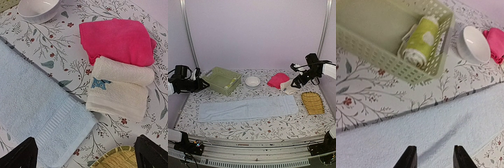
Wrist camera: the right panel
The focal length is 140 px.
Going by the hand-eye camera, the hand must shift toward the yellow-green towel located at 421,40 up.
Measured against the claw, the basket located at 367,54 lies left.
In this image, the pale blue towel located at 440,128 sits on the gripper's right.
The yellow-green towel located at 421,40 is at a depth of 11 inches.
